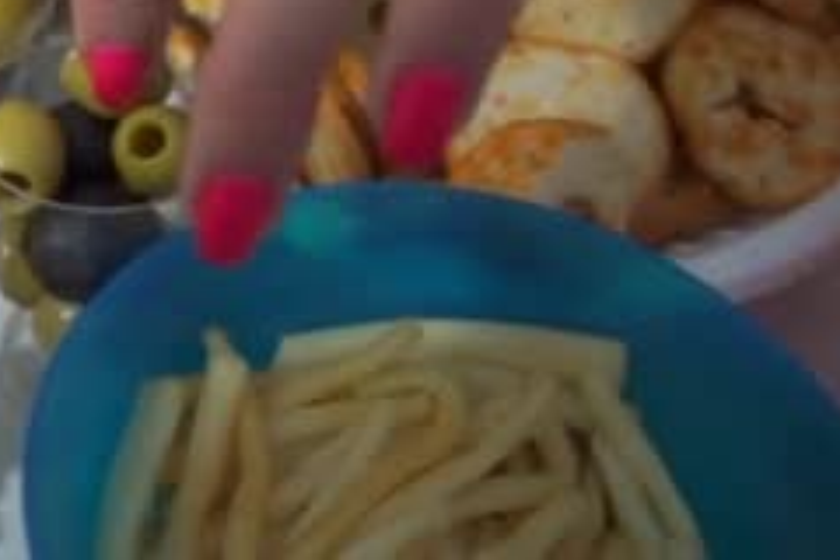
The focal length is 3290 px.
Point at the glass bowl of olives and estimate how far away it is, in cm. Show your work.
Pixel: (64, 194)
Edge pixels: (26, 393), (68, 43)
Apparent size = √((68 - 26)² + (393 - 43)²) = 353 px
Actual size ≈ 5.8 cm
Distance from the camera = focal length · actual size / apparent size = 3290 · 5.8 / 353 = 54.1 cm
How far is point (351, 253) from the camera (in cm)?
50.7
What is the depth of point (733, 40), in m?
0.542
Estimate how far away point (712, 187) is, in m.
0.531
